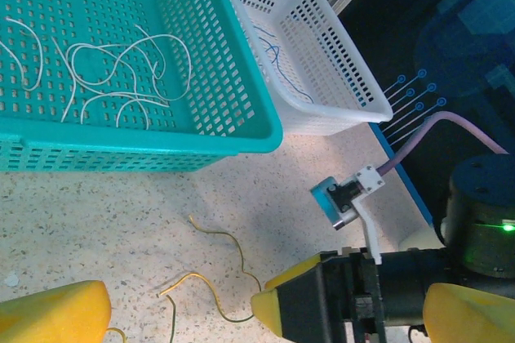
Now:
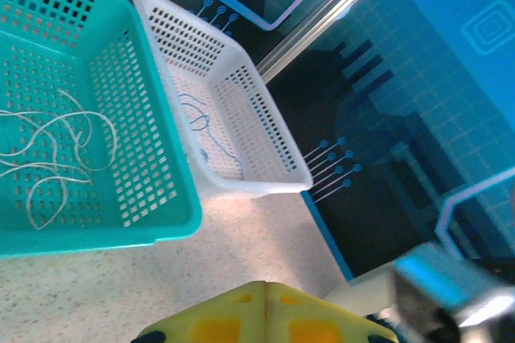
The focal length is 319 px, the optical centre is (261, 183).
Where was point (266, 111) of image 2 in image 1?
[337, 41]
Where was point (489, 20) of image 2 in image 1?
out of view
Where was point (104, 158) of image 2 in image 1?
[179, 90]
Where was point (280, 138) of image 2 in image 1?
[354, 69]
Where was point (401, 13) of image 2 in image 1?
out of view
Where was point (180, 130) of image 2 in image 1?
[253, 51]
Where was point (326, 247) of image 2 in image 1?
[406, 190]
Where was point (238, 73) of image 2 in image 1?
[305, 4]
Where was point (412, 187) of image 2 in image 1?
[513, 117]
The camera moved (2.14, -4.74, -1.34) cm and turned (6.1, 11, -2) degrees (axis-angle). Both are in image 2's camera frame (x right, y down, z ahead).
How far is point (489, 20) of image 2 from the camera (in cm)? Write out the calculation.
Match in image 1: out of view, so can't triangulate
Depth ≈ 57.8 cm
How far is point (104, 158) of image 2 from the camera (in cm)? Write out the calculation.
Match in image 1: (179, 90)
Lens distortion: small
Corrected for the turn = (179, 90) rotated by (-6.1, -11, 2) degrees = (116, 117)
Parallax in y = 117 − 158 = -41 px
Pixels from centre = 117 − 183 = -66 px
Depth = (focal length × move down − pixels from centre × move ahead) / parallax = (319 × (-4.74) − (-66) × (-1.34)) / (-41) = (-1512.06 − 88.44) / (-41) = -1600.5 / (-41) = 39.0 cm
